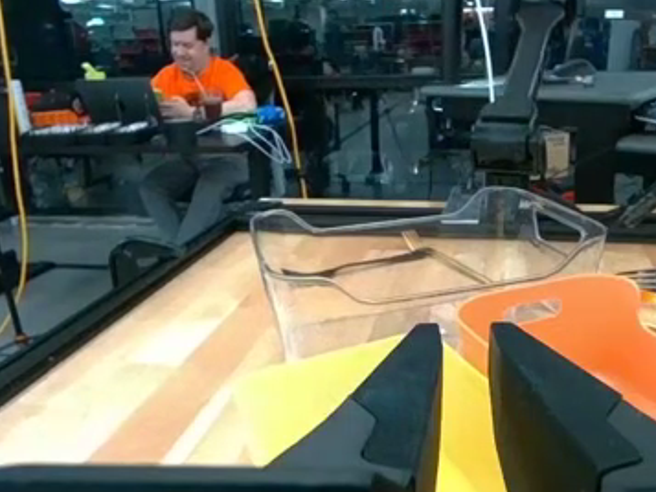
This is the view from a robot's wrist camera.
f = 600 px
farther from lens, the point at column 432, row 423 or the point at column 162, row 112 = the point at column 162, row 112
less depth (the point at column 541, row 421 vs the point at column 142, row 39) = the point at column 541, row 421
measured depth of the point at column 368, row 54 = 130 inches
range to the point at column 226, row 309 = 23 inches
the point at column 307, row 285 distance from viewpoint = 25 inches
